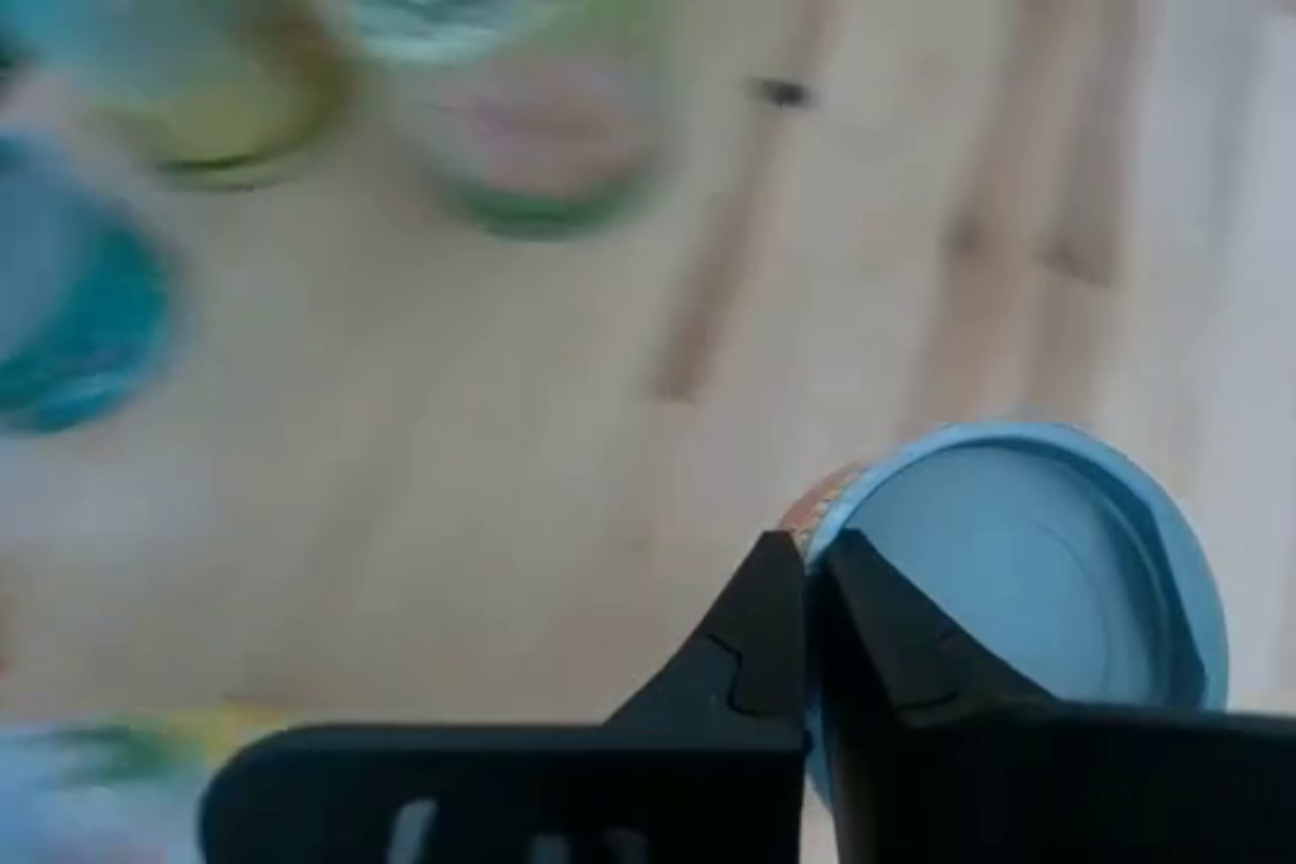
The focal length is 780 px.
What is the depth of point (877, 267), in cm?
36.9
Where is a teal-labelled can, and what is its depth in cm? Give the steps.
Location: (51, 267)
Endpoints: (55, 154), (55, 430)
Size in the image = 430 − 154 = 276 px
True size ≈ 6.4 cm
Depth = focal length × true size / size in the image = 780 × 6.4 / 276 = 18.1 cm
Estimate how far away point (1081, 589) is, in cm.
12.0
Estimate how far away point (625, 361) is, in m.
0.35
